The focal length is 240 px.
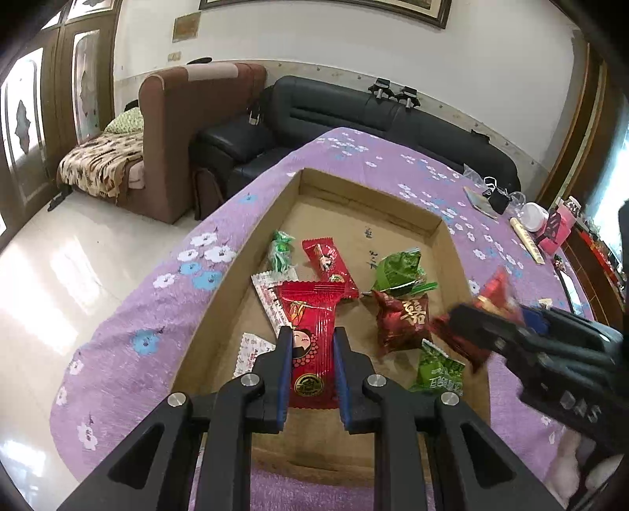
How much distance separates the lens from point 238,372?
14.1 cm

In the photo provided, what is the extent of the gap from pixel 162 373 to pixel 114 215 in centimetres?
180.3

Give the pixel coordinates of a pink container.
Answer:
(562, 231)

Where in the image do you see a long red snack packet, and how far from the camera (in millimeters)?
(313, 318), 116 millimeters

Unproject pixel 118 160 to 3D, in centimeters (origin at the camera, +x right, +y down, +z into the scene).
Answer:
(-120.4, -69.3, 102.6)

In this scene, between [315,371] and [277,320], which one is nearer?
[315,371]

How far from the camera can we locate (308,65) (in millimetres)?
1244

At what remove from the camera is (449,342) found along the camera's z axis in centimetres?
13.1

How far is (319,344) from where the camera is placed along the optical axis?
109 mm

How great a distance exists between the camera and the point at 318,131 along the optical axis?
50.70 inches

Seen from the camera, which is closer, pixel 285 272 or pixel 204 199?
pixel 285 272

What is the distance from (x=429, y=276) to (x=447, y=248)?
4.6cm

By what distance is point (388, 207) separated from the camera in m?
0.297

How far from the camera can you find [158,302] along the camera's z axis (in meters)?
0.162

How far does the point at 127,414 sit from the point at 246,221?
8.30 inches

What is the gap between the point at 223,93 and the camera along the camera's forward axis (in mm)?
1035

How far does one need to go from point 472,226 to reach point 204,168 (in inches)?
49.46

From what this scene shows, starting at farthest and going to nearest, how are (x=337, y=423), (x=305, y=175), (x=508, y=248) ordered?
(x=508, y=248) > (x=305, y=175) > (x=337, y=423)

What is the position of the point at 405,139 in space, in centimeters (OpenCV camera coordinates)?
(56.9, -79.2, 121.6)

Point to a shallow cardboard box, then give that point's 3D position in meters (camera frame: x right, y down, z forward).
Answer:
(452, 252), at (0.166, -0.022, 0.248)
